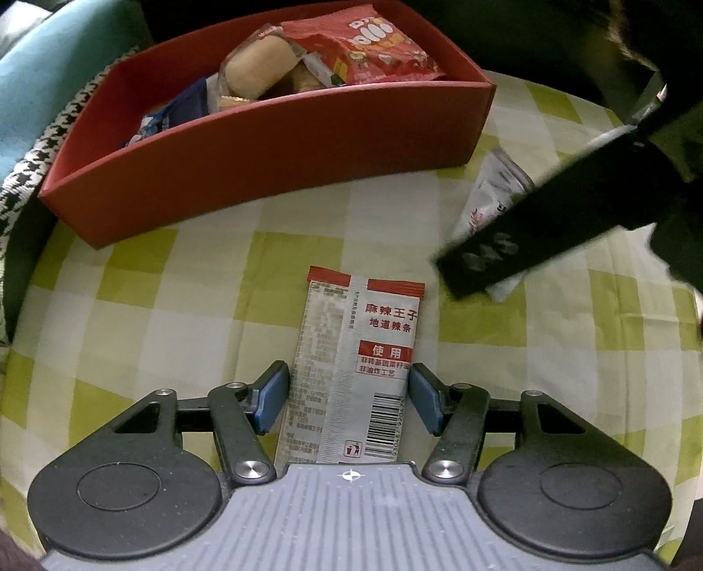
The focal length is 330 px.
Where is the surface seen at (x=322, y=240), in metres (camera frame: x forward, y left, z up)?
(0.207, 0.018, 0.042)

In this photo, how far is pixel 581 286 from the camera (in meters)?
0.194

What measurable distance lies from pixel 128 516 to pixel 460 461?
7.1 cm

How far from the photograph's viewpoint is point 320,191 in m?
0.221

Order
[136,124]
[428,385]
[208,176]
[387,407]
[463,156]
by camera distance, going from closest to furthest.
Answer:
[428,385] < [387,407] < [208,176] < [463,156] < [136,124]

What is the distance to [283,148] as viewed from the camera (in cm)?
18.3

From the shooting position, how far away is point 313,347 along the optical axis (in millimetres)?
173

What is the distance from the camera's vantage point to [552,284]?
0.194 meters

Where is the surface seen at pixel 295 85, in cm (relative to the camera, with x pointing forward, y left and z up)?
(22.2, 4.5, 17.7)

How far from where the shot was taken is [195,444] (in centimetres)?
16.5

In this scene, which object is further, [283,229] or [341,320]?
[283,229]

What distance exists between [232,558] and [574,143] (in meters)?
0.368

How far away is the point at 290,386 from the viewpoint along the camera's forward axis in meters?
0.168

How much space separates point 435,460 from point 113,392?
20.6 cm

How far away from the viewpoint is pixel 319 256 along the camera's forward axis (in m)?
0.204

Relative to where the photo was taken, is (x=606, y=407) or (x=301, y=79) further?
(x=301, y=79)

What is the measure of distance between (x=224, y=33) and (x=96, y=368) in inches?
12.52

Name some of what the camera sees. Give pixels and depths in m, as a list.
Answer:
- flat silver-and-red spicy-strip sachet (352, 365): 0.170 m
- green-and-white checked tablecloth (176, 316): 0.192 m
- red rectangular cardboard box (273, 145): 0.179 m
